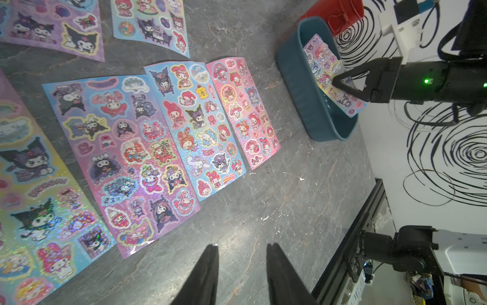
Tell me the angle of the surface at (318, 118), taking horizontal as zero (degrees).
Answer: 83°
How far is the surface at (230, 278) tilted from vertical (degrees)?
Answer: 90°
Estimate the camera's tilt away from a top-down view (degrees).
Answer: 38°
